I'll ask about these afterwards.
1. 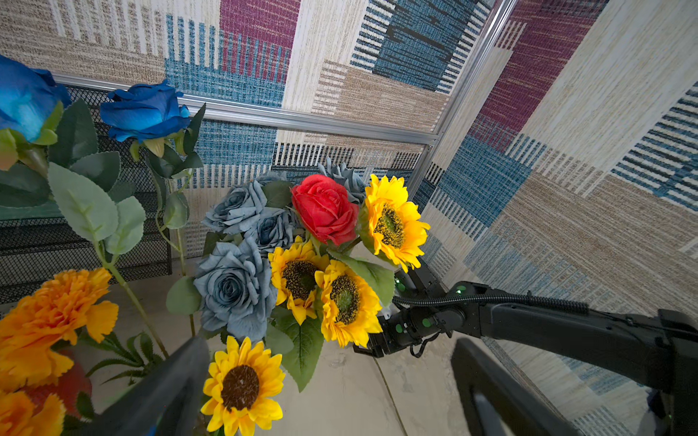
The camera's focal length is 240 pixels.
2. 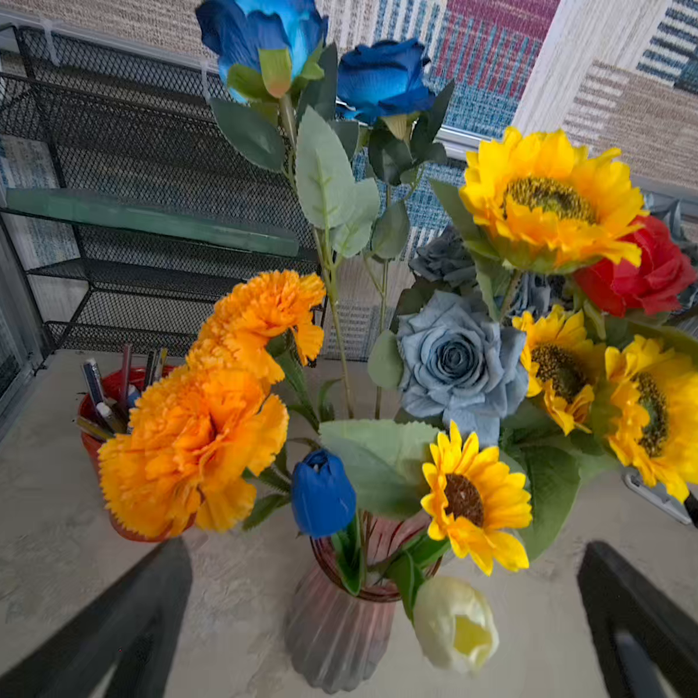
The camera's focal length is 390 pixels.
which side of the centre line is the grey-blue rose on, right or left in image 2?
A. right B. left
A.
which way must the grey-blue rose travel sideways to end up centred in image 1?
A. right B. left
A.
